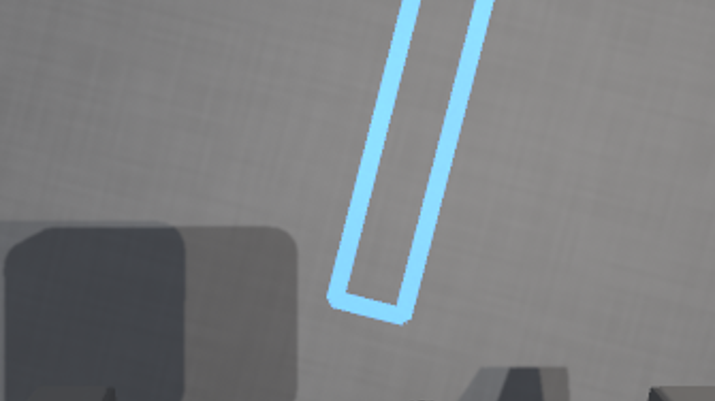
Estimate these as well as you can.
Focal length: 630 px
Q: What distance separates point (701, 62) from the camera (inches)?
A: 5.0 inches or so.
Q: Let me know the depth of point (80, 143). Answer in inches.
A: It's about 4.5 inches away.
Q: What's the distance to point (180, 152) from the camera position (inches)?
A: Depth: 4.6 inches.
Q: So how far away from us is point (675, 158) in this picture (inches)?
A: Looks like 4.9 inches.
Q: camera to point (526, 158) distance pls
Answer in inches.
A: Its depth is about 4.8 inches.
